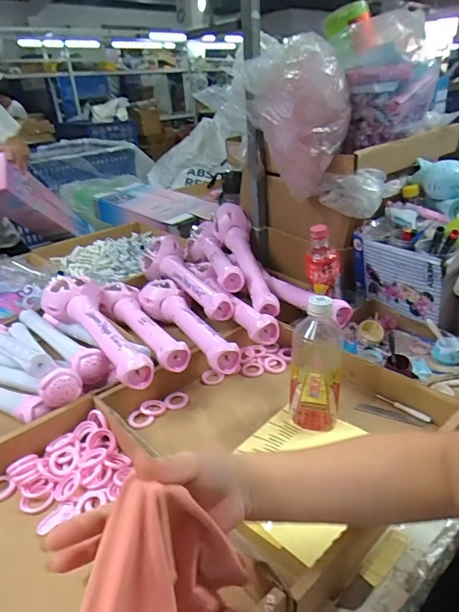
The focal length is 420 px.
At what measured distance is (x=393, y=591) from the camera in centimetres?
40.1

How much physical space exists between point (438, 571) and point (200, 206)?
114.5cm

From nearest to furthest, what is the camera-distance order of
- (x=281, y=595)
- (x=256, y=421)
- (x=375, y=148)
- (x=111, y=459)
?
(x=281, y=595), (x=111, y=459), (x=256, y=421), (x=375, y=148)

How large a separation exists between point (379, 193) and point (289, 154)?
0.558 ft

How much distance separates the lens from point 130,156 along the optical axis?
7.650 feet

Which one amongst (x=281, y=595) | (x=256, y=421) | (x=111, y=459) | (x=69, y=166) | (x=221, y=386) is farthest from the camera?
(x=69, y=166)

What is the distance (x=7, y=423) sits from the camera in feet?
2.056

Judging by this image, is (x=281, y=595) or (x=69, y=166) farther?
(x=69, y=166)

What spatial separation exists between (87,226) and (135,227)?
19.2 cm

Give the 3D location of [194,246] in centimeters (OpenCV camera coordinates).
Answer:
(-8.5, -14.1, 101.5)

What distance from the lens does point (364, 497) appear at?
0.360m

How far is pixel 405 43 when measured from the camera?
2.361ft

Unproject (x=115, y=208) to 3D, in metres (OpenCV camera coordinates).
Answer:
(-0.389, -0.334, 1.450)

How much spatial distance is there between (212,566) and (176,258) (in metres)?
0.683

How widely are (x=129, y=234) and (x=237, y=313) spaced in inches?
27.54

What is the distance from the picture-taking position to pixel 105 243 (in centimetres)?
122.6

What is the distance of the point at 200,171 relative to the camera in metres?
1.927

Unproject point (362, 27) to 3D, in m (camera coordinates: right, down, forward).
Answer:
(0.232, -0.486, 0.738)

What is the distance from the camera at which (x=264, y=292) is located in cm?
76.5

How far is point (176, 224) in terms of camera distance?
1.251 metres

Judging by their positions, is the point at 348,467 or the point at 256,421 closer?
the point at 348,467

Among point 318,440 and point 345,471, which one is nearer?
point 345,471

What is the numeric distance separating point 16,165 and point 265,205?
2.186 ft
